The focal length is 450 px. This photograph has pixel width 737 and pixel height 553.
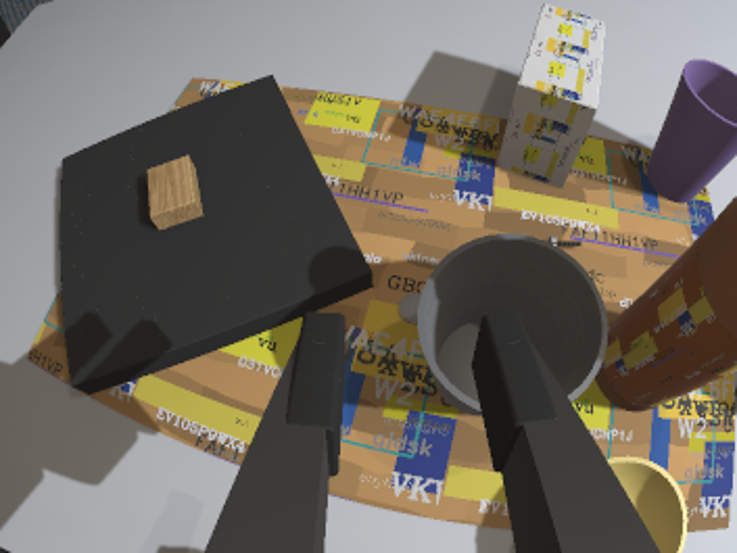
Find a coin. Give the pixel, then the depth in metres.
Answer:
[410,307], 0.279 metres

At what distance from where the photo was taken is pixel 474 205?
1.022ft

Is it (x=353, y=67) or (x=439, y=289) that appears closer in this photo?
(x=439, y=289)

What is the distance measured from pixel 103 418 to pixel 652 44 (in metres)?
0.629

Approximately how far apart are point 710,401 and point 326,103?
0.377 metres

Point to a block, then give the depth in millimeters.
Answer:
(174, 193), 277 millimeters

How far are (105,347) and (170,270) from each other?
0.217 ft

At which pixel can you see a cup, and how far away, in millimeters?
(510, 286), 237 millimeters

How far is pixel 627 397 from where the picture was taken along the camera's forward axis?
226 millimetres

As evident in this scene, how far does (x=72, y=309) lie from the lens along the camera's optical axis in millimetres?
260

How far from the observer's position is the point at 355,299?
0.285 metres

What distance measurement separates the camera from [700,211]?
0.297 m

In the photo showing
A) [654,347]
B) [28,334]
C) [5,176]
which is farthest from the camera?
[5,176]

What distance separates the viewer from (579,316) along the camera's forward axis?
0.672 feet

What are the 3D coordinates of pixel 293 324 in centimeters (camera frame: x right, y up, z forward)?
(-4.6, -3.0, 27.9)

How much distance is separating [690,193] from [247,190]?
334 millimetres

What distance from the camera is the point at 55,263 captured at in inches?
12.02

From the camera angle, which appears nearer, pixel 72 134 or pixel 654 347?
pixel 654 347

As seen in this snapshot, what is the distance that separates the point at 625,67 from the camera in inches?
14.92

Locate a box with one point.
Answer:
(207, 261)

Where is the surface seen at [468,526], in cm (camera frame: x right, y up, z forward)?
(5.4, -14.1, 22.3)
